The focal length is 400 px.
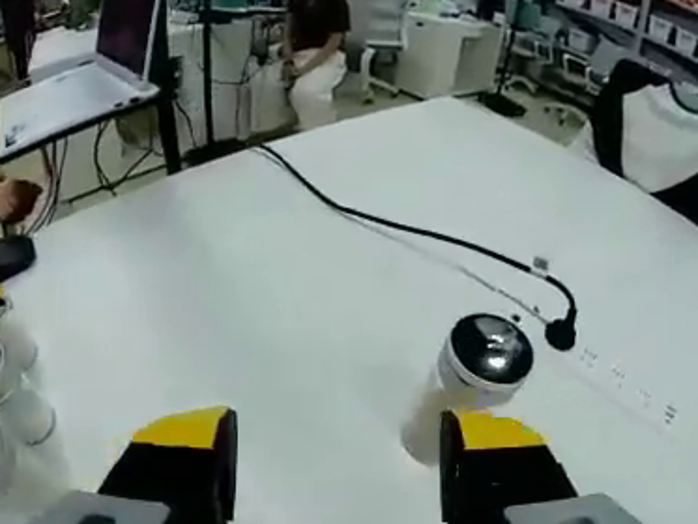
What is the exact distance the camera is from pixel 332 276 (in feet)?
1.36

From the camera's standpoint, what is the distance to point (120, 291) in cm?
36.2

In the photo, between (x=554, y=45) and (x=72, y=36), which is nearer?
(x=72, y=36)

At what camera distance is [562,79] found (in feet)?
11.23

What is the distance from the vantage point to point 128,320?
33.6 centimetres

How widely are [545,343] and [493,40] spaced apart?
3.79 metres

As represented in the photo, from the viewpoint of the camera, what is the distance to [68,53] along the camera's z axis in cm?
133.2

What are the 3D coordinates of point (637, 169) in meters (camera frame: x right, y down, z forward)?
(0.706, -0.212, 0.754)

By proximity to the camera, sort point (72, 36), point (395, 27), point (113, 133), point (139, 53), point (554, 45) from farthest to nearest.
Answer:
1. point (554, 45)
2. point (395, 27)
3. point (72, 36)
4. point (113, 133)
5. point (139, 53)

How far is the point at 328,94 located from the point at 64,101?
62.65 inches

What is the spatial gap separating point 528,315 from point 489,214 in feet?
0.63

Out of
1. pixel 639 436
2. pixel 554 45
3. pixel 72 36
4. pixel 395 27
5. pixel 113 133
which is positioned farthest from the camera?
pixel 554 45

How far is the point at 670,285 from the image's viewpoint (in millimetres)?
453

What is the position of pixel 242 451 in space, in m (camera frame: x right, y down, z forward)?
(-0.078, 0.143, 0.262)

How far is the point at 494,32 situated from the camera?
3146 mm

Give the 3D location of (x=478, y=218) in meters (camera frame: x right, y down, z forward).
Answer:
(0.181, -0.060, 0.528)

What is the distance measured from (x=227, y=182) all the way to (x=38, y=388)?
0.37 m

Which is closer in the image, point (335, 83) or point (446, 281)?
point (446, 281)

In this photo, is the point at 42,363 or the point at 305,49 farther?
the point at 305,49

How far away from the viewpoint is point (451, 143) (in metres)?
0.72

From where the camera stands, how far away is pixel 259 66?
1833 millimetres

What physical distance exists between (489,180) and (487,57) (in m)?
3.45

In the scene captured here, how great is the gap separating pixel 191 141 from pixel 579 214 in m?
1.88
